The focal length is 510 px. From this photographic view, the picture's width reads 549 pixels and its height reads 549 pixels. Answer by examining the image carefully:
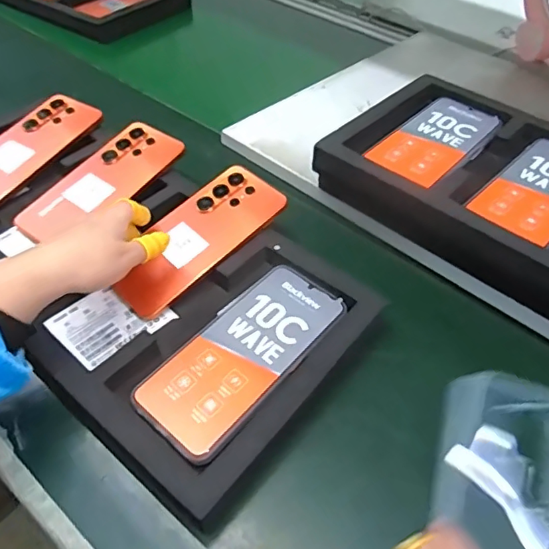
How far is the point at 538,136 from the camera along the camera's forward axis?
0.52 meters

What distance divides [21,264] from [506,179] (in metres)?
0.42

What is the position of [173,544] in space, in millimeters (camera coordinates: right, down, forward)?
(-64, 173, 338)

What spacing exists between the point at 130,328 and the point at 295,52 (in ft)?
2.45

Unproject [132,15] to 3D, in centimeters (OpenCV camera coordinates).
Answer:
(-23.7, -43.4, 85.1)

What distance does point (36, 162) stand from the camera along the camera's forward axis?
1.813ft

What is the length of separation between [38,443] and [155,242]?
17.1 centimetres

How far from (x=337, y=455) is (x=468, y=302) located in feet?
0.63

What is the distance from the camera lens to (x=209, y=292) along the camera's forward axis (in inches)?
18.14

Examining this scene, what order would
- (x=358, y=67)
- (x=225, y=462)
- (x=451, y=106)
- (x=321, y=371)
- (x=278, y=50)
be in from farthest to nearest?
(x=278, y=50) → (x=358, y=67) → (x=451, y=106) → (x=321, y=371) → (x=225, y=462)

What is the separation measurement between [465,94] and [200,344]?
1.366ft

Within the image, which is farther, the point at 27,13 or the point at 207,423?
the point at 27,13

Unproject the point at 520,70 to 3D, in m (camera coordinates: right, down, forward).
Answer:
(0.386, -0.321, 0.771)

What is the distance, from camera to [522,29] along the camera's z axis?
762 mm

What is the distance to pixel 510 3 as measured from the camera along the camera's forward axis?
1032 millimetres

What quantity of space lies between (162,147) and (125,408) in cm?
28.6

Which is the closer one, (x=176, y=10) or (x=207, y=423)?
(x=207, y=423)

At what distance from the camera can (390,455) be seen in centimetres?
37.7

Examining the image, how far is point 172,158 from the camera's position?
53.6 cm

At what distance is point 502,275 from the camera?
0.45 meters

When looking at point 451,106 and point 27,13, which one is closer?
point 451,106

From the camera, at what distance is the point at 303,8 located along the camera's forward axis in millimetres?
980

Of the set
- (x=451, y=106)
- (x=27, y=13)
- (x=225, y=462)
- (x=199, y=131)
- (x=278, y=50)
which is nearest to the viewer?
(x=225, y=462)
